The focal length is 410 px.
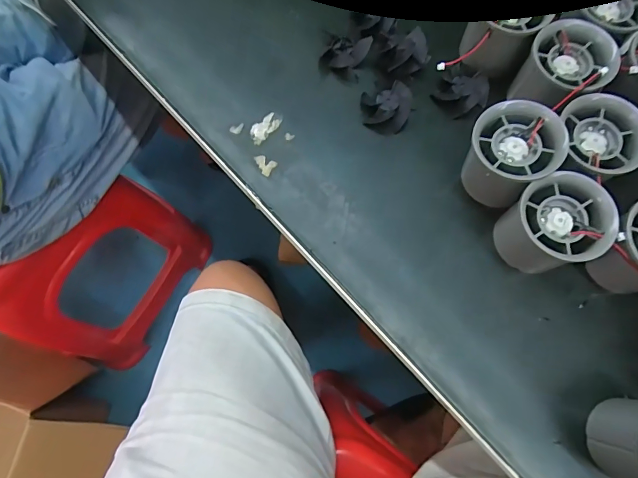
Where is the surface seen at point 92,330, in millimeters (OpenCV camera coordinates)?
(-444, 179, 805)

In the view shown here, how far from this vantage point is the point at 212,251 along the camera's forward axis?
3.524 ft

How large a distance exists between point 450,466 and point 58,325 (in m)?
0.67

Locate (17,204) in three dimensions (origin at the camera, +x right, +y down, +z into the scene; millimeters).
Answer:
(-361, -42, 492)

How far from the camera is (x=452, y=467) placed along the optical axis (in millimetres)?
433

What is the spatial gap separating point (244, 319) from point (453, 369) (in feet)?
0.88

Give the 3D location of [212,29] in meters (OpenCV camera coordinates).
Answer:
(-0.093, -0.183, 0.359)

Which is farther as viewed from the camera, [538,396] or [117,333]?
[117,333]

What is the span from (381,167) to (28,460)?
773mm

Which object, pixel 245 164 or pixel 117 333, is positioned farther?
pixel 117 333

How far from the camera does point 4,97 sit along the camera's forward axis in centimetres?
47.0

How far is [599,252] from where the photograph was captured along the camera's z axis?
244 mm

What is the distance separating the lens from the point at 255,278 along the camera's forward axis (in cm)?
56.0

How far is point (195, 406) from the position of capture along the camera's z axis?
1.320ft

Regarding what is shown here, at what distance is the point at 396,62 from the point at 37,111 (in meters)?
0.43

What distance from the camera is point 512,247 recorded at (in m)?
0.29

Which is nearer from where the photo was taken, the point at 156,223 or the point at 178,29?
the point at 178,29

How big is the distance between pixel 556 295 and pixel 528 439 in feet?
0.32

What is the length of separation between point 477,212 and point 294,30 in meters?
0.21

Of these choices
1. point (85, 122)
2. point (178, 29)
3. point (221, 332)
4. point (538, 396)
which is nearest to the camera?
point (538, 396)

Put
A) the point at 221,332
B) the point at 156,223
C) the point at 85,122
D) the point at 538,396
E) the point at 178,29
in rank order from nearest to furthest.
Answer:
the point at 538,396 → the point at 178,29 → the point at 221,332 → the point at 85,122 → the point at 156,223

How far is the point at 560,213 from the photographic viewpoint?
0.26 meters

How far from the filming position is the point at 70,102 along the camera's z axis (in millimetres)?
516
